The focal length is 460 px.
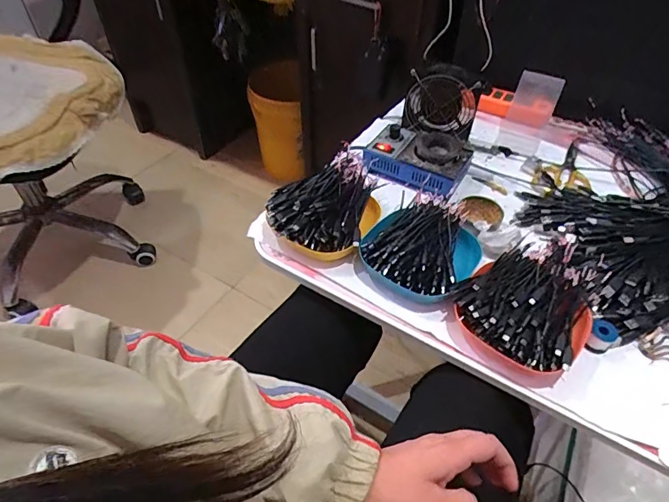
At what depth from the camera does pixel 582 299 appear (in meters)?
0.523

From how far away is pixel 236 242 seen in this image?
132.5 cm

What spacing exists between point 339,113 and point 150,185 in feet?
2.104

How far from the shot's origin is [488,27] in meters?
0.829

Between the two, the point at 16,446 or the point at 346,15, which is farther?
the point at 346,15

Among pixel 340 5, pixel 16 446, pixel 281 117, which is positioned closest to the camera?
pixel 16 446

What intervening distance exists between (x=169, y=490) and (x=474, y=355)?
1.225 ft

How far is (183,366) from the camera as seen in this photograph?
0.369 metres

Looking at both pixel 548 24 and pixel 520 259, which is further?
pixel 548 24

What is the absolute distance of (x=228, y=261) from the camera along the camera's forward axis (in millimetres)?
1283

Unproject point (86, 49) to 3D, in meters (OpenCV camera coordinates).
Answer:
(-0.553, -0.450, 1.045)

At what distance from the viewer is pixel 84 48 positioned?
1.039 meters

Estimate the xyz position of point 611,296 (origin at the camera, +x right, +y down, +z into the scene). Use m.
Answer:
(0.326, 0.054, 0.530)

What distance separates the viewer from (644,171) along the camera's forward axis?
28.77 inches

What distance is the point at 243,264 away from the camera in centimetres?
126.7

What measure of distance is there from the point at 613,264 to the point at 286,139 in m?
1.066

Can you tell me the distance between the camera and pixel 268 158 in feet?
4.899

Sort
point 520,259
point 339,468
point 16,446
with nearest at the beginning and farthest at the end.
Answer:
point 16,446, point 339,468, point 520,259

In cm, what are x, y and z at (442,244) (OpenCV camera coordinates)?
(13.4, -0.8, 56.3)

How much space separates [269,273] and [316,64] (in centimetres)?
55.1

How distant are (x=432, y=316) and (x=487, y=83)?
0.535 metres

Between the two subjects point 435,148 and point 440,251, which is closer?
point 440,251

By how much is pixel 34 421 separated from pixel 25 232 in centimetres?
117.8
